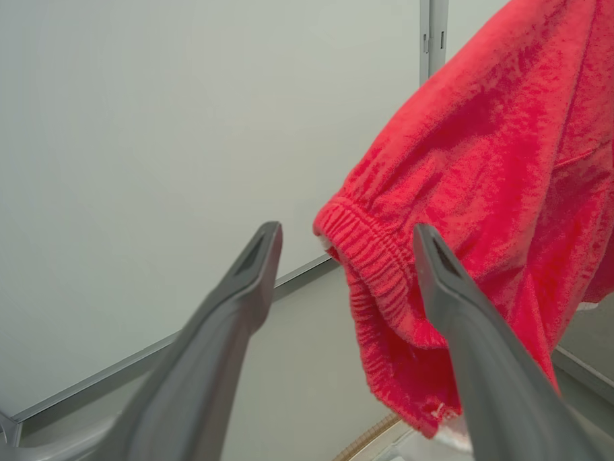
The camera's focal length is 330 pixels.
Taking the spot at pixel (75, 97) as the reference, the spot at pixel (178, 280) is farther away by 200 millimeters.
In camera coordinates, the spot at pixel (254, 182) has a depth of 619 millimeters.
The spot at pixel (178, 280) lies at a distance from the spot at pixel (567, 295) of about 603 millimeters.
Relative to the camera, the spot at pixel (281, 154) sits at a depth of 617 millimeters.
A straight line from the spot at pixel (254, 182) to the spot at pixel (281, 154) would be 75 millimeters long.
With the spot at pixel (417, 151) set to zero depth, the spot at pixel (567, 295) sits at 58 millimeters.
The picture puts the spot at pixel (11, 63) at a depth of 387 millimeters.
